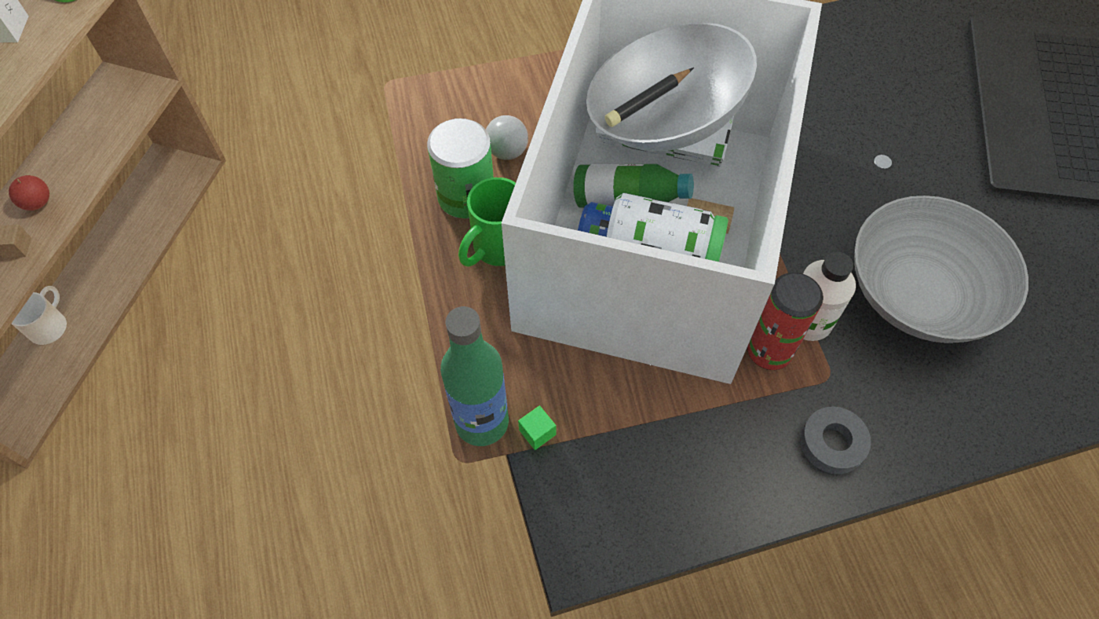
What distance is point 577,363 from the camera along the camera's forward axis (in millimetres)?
990

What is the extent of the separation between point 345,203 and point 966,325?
1513 millimetres

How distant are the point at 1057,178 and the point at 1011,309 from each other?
0.254 metres

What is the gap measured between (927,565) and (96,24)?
6.683 feet

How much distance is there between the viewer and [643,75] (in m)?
1.029

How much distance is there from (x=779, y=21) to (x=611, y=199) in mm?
278

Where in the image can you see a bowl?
[940, 269]

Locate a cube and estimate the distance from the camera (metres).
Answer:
(537, 427), 0.921 metres

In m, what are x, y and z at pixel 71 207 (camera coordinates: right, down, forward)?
(-0.972, -0.206, 1.747)

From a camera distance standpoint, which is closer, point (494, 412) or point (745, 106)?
point (494, 412)

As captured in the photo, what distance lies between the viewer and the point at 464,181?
102.0 centimetres

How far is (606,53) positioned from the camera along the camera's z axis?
109.9 cm

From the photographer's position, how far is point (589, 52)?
1.031m

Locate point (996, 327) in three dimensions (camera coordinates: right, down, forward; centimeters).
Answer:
(49.4, 2.0, 95.0)

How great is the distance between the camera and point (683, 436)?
94.7 cm

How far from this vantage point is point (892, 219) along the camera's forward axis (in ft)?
3.416

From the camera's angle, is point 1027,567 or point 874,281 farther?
point 1027,567

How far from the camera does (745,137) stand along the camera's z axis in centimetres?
115.0
